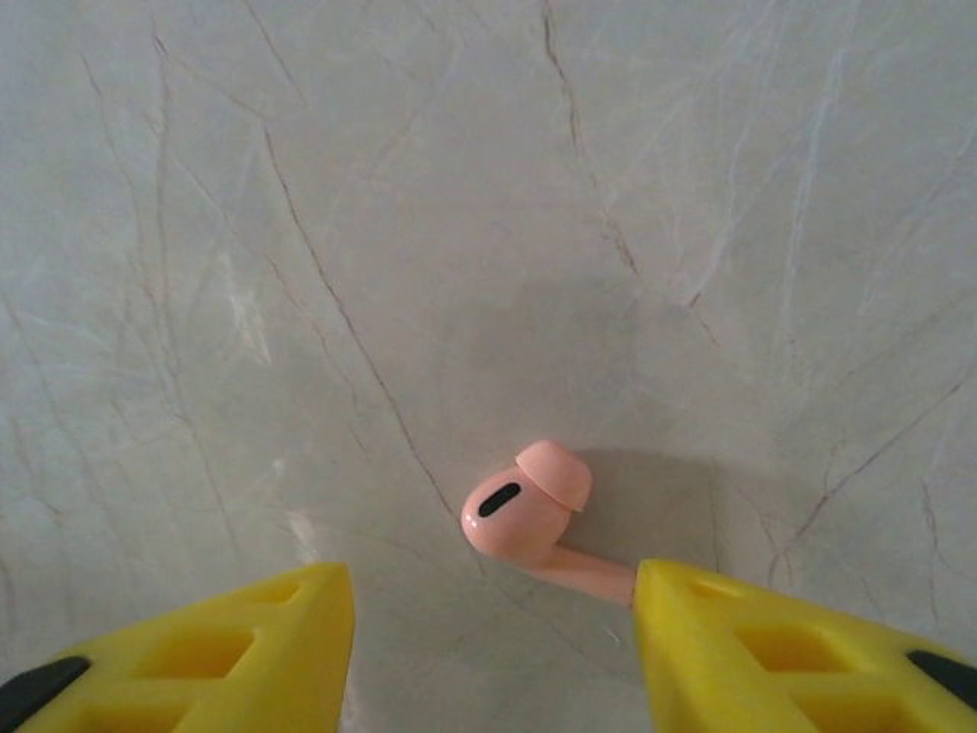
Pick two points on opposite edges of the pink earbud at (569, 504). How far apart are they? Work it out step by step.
Physical span ≈ 2.1 cm
Endpoints: (538, 576), (586, 466)
Span in pixels = √((586 - 538)² + (576 - 466)²) = 120 px
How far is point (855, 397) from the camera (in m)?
0.098
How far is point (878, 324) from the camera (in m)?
0.097
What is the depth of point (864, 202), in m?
0.097
